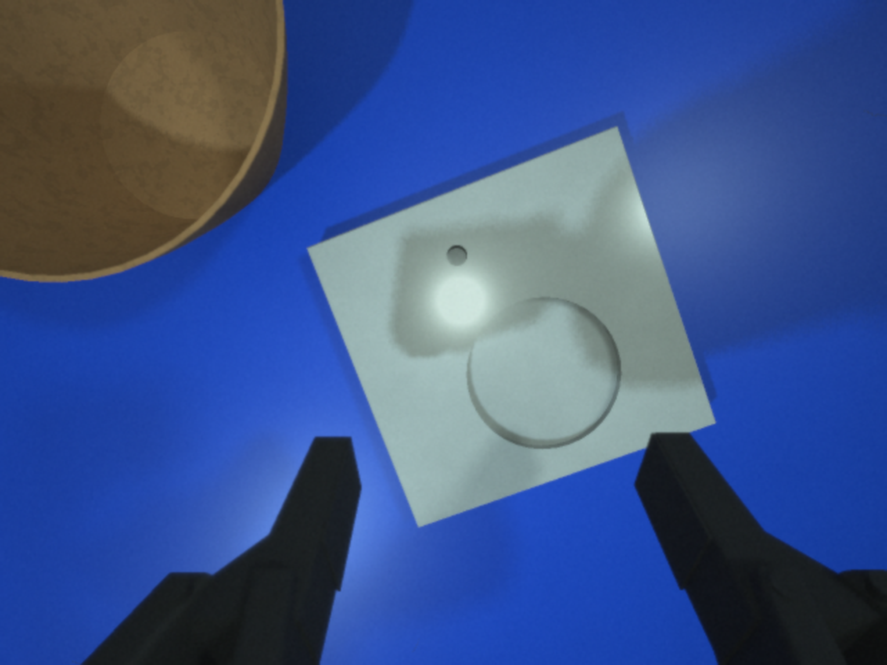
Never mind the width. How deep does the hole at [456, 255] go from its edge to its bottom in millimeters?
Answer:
9
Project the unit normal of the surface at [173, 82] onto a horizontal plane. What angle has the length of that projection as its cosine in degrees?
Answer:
90
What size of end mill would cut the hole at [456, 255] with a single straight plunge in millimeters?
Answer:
7
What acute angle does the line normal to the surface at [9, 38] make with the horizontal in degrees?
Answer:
23
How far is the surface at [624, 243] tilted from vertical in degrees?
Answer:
90
